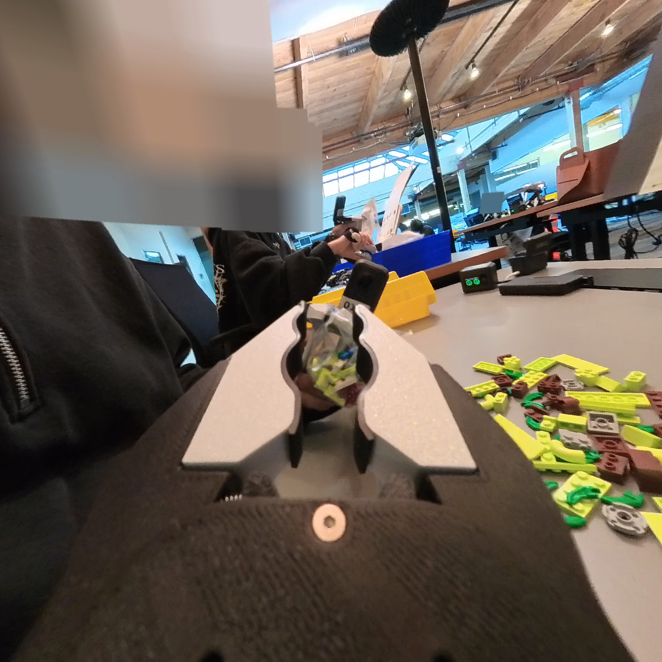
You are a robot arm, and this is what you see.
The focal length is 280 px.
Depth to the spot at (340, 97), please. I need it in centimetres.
Depth: 461.9 centimetres.

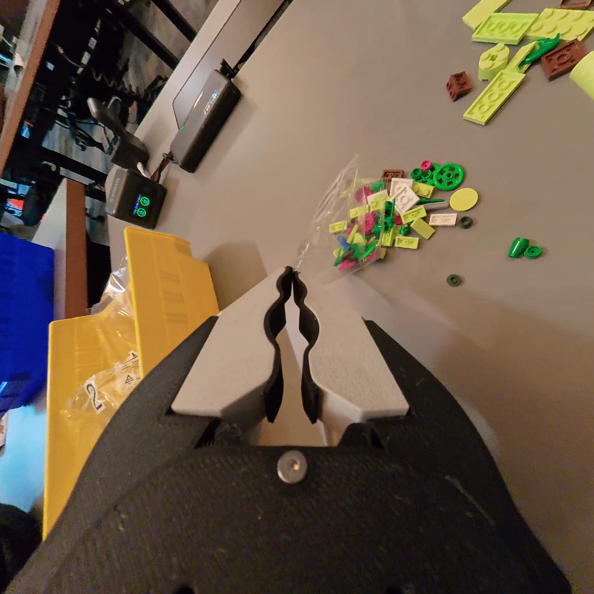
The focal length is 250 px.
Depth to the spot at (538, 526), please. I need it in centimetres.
Depth: 13.4 centimetres.

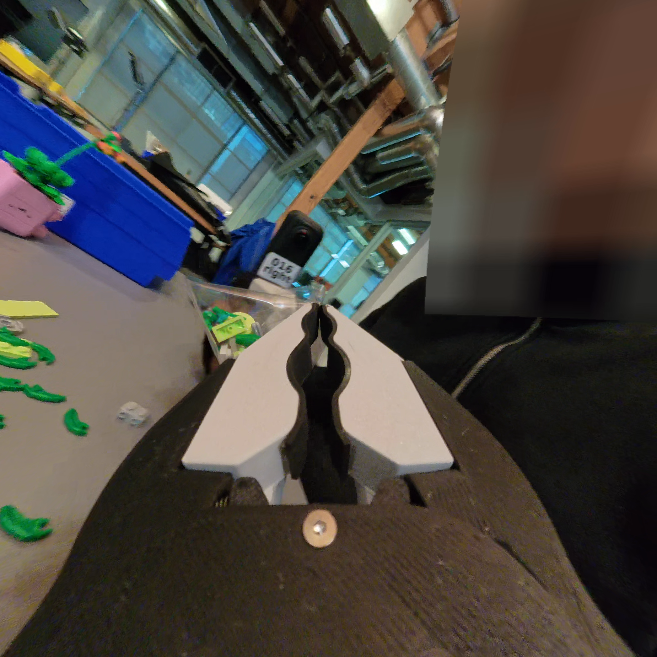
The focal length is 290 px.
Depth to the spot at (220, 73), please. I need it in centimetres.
Depth: 505.4 centimetres.

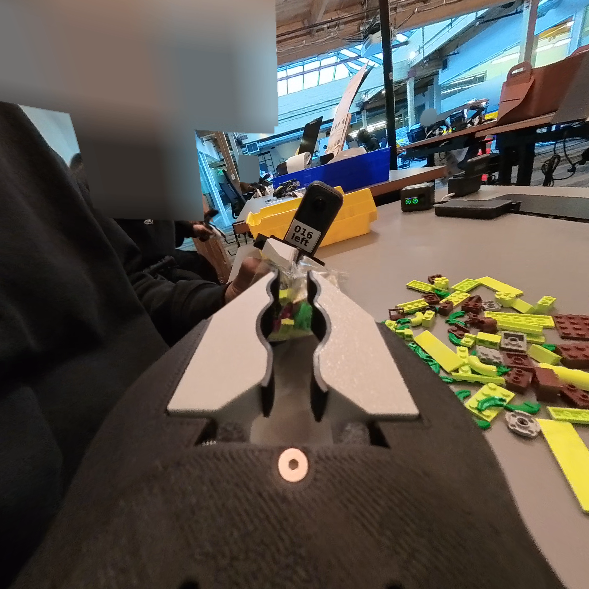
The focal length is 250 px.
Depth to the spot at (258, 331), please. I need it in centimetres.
Depth: 8.9 centimetres.

